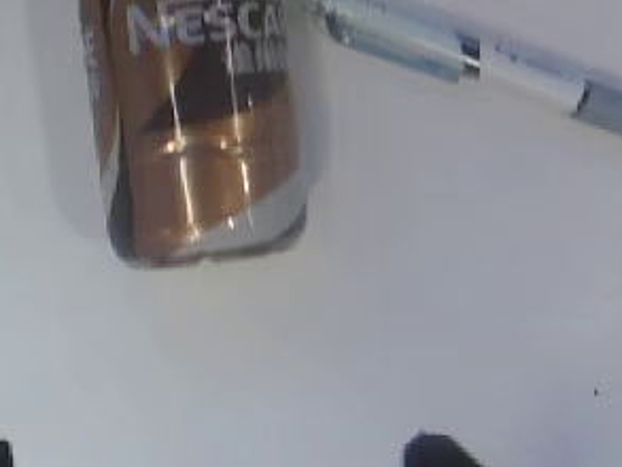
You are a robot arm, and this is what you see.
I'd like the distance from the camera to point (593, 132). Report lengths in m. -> Estimated at 0.336 m.
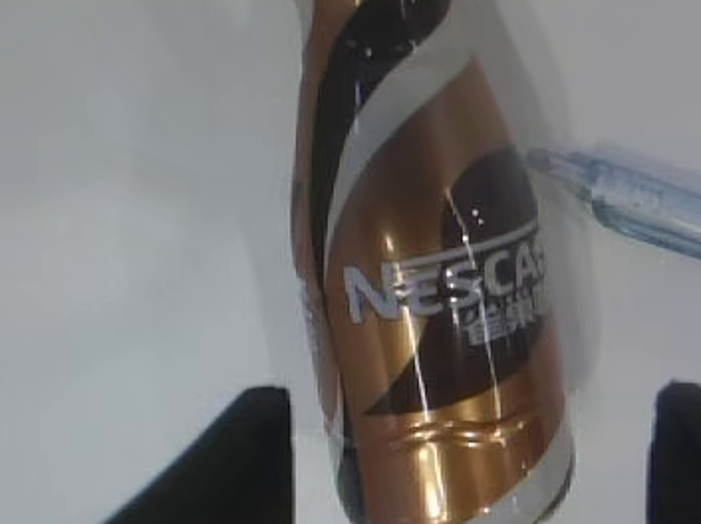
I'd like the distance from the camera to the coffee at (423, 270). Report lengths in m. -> Estimated at 0.201 m.
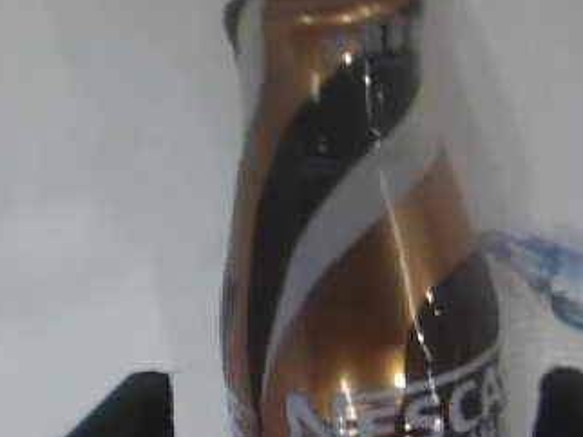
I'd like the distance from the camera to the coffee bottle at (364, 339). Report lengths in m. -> Estimated at 0.154 m.
